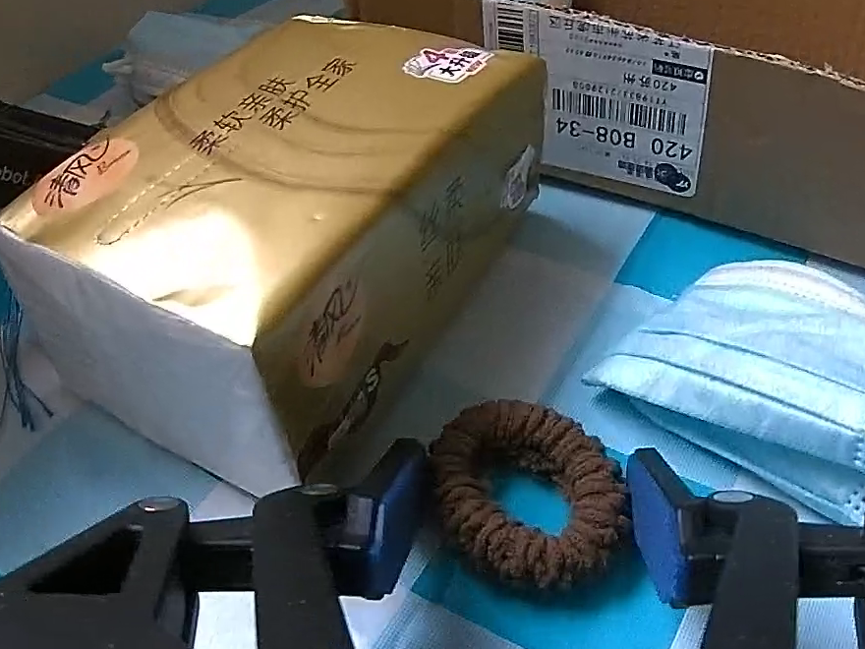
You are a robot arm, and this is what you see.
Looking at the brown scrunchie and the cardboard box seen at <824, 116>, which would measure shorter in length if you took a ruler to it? The brown scrunchie
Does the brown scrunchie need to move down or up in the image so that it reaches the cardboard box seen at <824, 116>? Up
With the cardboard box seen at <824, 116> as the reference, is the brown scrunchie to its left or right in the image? Left
